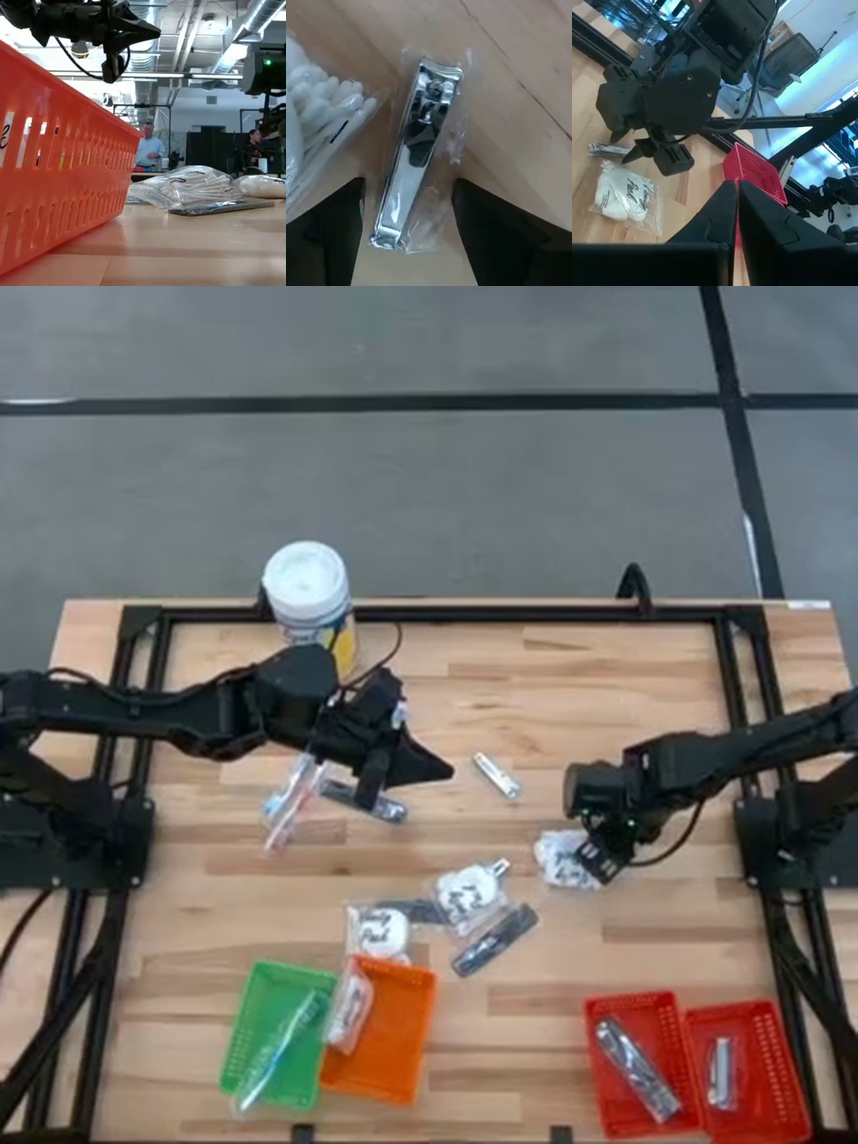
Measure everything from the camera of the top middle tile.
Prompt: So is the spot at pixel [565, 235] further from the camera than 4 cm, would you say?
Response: Yes.

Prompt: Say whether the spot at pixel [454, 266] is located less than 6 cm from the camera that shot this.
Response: No.

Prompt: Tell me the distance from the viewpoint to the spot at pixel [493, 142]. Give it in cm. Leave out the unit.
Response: 10.3

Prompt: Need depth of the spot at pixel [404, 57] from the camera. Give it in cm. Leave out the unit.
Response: 8.9

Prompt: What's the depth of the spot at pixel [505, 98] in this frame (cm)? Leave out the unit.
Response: 9.8

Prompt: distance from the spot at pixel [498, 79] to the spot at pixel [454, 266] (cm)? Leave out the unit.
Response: 8.2

